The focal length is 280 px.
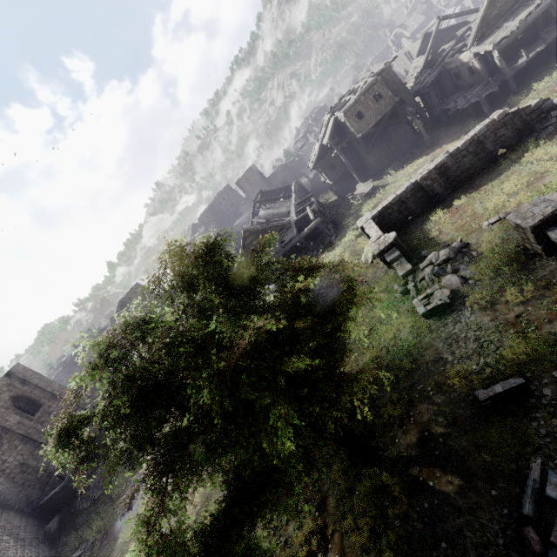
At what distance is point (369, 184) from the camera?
101ft

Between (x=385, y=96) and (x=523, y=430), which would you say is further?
(x=385, y=96)

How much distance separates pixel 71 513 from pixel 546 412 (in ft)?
105

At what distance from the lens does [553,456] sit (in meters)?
6.78

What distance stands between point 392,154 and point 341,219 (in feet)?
34.2

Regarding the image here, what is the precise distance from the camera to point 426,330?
12.3 metres

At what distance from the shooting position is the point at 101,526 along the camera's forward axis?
755 inches

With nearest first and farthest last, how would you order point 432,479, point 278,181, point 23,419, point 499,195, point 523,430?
1. point 523,430
2. point 432,479
3. point 499,195
4. point 23,419
5. point 278,181

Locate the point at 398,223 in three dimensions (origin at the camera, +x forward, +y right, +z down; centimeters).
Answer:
(2086, 896, -414)

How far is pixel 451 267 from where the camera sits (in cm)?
1348

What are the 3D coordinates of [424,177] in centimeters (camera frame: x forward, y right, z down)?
(1909, 999, -695)

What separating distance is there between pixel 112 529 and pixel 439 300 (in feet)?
80.6

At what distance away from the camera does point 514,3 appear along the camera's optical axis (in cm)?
2342

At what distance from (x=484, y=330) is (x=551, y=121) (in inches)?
617

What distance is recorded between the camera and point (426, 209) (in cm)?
2034

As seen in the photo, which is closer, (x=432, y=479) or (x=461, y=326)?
(x=432, y=479)

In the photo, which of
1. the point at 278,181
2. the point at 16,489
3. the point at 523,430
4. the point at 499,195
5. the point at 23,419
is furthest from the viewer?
the point at 278,181

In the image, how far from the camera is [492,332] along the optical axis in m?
10.3

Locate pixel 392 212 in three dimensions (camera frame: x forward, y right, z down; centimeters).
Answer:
(2062, 848, -487)

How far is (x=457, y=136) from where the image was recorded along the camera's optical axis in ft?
86.4

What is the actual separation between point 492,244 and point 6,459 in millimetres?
40322

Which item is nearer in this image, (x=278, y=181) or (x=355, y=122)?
(x=355, y=122)

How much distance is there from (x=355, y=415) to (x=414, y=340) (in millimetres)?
4166
